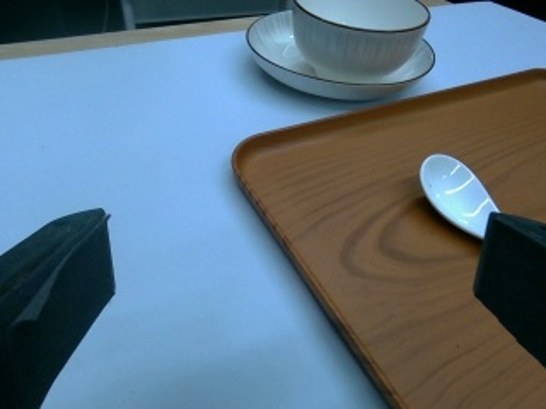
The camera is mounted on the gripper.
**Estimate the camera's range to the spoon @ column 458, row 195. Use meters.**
The spoon @ column 458, row 195 sits 0.243 m from the camera.

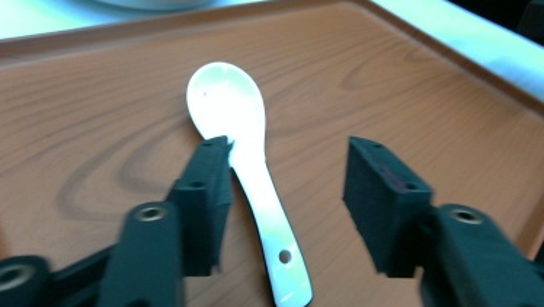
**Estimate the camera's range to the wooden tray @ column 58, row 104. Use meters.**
The wooden tray @ column 58, row 104 sits 0.168 m from the camera.

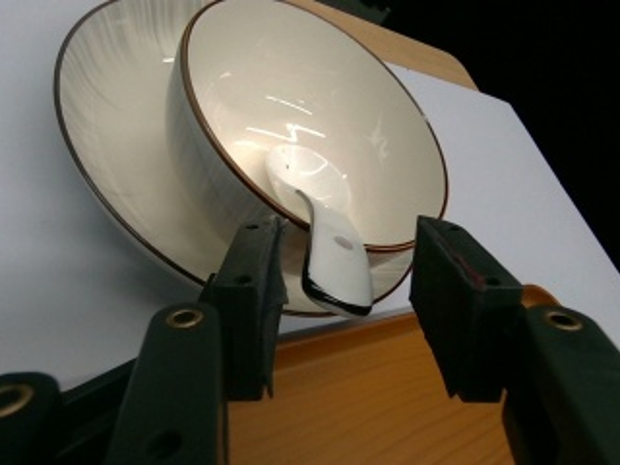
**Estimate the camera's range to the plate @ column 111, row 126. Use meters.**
The plate @ column 111, row 126 sits 0.174 m from the camera.

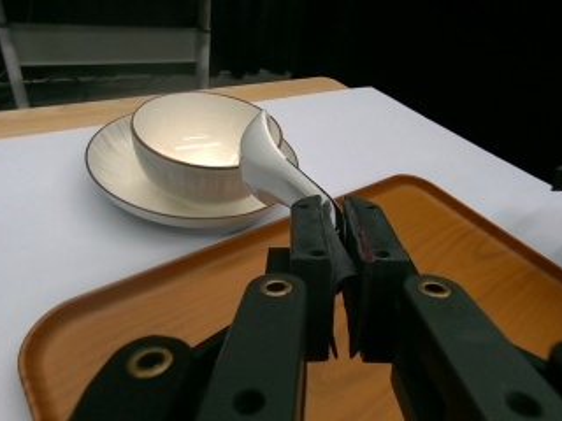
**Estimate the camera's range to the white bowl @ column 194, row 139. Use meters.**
The white bowl @ column 194, row 139 sits 0.339 m from the camera.

